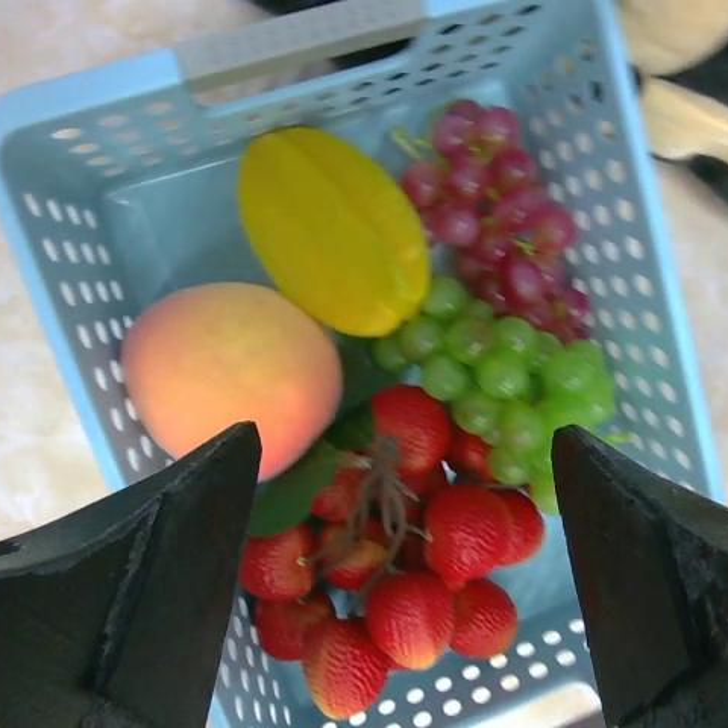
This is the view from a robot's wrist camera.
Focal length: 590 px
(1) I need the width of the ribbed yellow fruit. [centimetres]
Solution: 6.2 cm
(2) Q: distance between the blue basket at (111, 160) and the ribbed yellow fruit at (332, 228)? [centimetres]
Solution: 8.5 cm
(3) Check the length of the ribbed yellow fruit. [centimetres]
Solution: 9.4 cm
